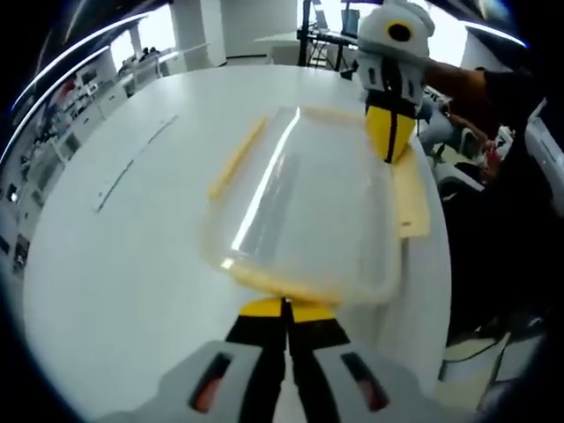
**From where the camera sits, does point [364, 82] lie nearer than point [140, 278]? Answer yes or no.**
yes

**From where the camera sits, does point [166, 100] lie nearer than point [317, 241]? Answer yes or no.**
no

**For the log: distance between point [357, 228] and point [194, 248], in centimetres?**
18.9 cm

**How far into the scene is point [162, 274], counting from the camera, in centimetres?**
17.0 cm

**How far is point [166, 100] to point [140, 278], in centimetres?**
55.8 cm

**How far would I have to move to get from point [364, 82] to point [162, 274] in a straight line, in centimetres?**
29.9 cm

